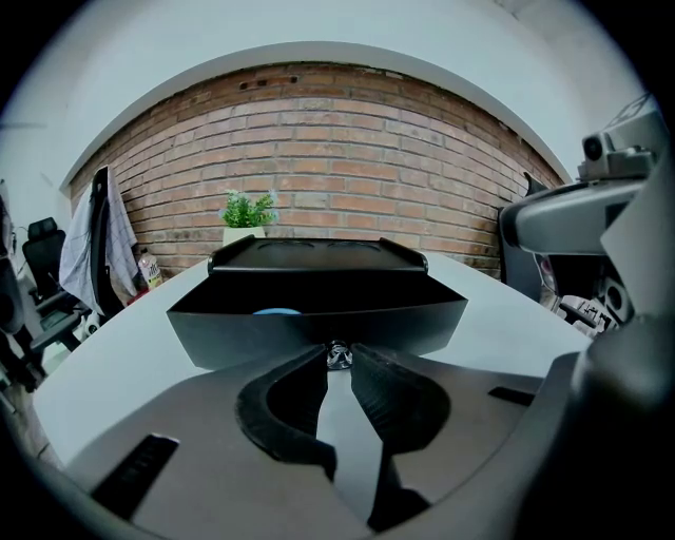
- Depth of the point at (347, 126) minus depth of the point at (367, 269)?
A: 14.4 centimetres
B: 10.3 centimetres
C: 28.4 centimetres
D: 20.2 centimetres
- C
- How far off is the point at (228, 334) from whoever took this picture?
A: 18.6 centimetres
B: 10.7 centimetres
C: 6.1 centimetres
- B
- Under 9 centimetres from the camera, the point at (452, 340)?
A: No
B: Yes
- A
